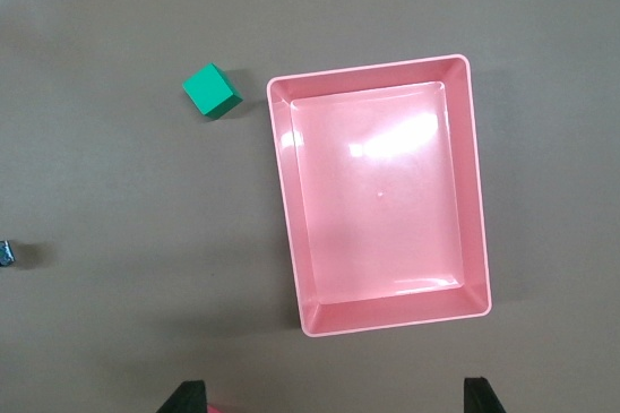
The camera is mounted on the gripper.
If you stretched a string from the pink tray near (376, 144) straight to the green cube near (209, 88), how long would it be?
23.1 cm.

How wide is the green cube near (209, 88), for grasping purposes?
5.1 cm.

